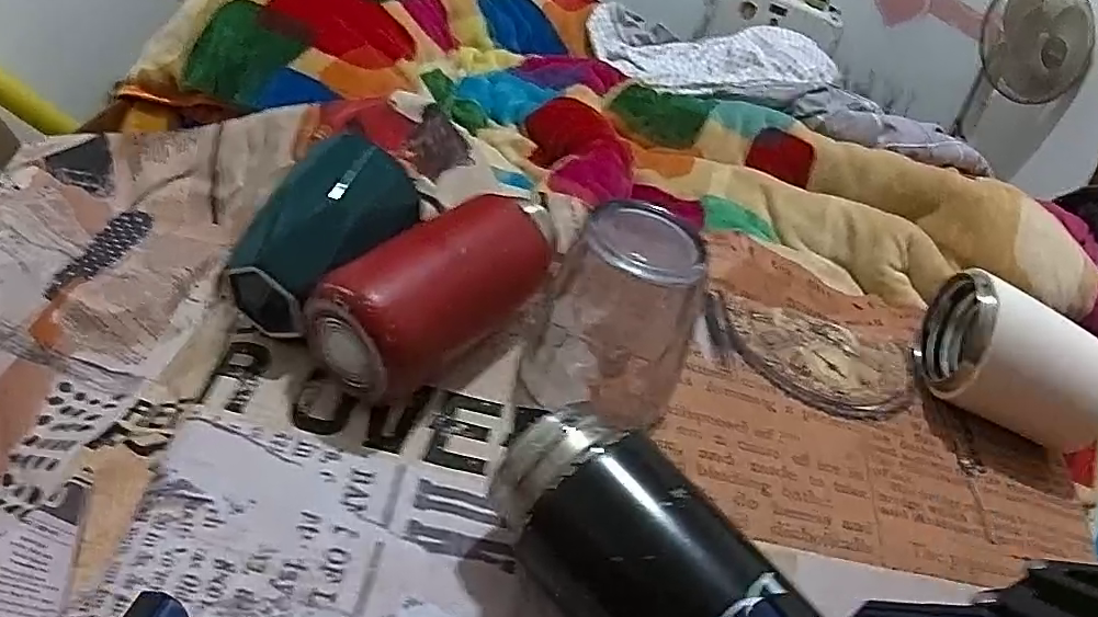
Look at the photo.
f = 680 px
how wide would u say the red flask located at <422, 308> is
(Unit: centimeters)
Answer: 6.1 cm
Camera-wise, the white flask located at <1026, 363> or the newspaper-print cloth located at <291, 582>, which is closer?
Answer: The newspaper-print cloth
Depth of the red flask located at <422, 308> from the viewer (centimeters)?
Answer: 27.0 cm
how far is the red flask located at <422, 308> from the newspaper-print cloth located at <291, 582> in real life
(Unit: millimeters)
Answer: 119 mm
